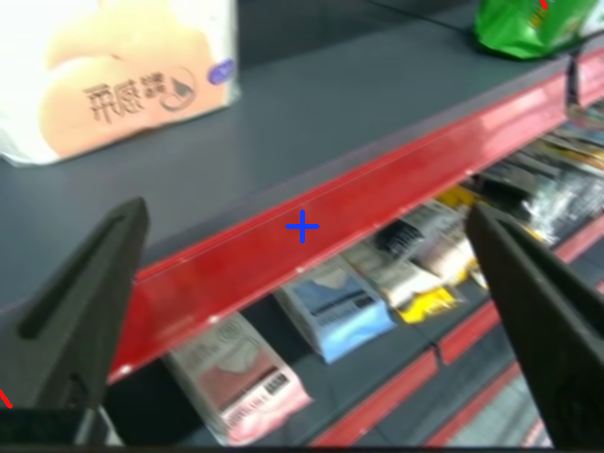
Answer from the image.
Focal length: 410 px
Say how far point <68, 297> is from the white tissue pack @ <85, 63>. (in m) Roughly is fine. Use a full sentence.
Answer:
The vector from point <68, 297> to the white tissue pack @ <85, 63> has a length of 0.18 meters.
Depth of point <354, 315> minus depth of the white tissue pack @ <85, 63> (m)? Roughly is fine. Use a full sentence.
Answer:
The extra depth of point <354, 315> over the white tissue pack @ <85, 63> is 0.41 meters.
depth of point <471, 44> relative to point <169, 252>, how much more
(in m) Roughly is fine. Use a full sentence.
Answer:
The front-to-back separation from point <169, 252> back to point <471, 44> is 0.19 meters.
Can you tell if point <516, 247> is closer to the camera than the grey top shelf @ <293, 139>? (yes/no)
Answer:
Yes.
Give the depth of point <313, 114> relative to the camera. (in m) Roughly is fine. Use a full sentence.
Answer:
Point <313, 114> appears at a camera distance of 0.28 meters.
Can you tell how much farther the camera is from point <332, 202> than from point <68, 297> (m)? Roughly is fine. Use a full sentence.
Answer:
Taking point <68, 297> as the reference, point <332, 202> is farther away by 0.15 meters.
